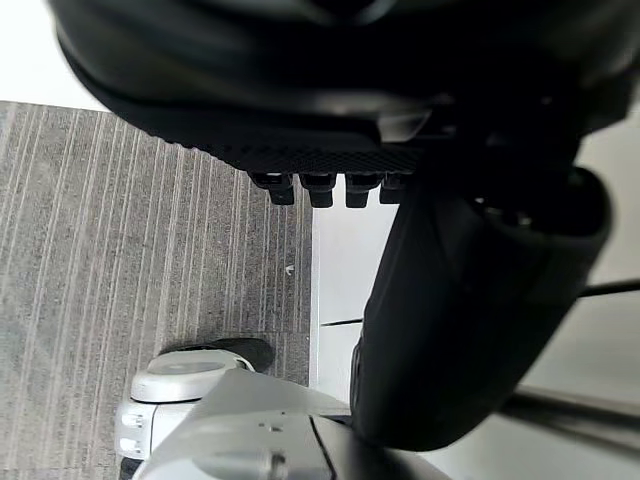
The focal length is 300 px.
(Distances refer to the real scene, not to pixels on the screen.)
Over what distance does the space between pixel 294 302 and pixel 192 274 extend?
204 mm

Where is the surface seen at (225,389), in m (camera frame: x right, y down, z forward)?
(-0.071, 0.088, 0.196)

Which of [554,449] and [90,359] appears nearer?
[554,449]

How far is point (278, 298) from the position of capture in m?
0.603

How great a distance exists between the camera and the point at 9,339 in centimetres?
49.1

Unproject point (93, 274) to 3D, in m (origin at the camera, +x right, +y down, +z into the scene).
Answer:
(-0.434, 0.035, 0.540)

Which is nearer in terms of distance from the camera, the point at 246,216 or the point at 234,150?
the point at 234,150

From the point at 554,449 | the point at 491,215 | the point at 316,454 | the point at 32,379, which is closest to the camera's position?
the point at 491,215

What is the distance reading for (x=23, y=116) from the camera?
1.835 ft

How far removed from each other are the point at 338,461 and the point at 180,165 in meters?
0.656

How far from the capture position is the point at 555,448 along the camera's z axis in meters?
0.137

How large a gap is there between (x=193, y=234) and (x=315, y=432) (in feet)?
1.858

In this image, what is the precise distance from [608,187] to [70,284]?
2.348 ft

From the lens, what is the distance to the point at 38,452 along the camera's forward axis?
1.516 feet

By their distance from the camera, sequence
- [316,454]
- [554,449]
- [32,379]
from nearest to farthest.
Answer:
[316,454] → [554,449] → [32,379]

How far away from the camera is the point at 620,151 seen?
12.6 cm

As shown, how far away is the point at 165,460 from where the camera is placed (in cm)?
9.3

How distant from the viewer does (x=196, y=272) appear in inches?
22.80

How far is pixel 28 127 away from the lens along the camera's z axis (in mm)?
558

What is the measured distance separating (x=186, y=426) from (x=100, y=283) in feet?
1.810

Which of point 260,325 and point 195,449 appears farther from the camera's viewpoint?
point 260,325

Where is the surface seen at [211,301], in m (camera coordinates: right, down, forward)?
(-0.234, 0.089, 0.574)

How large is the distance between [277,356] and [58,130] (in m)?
0.608
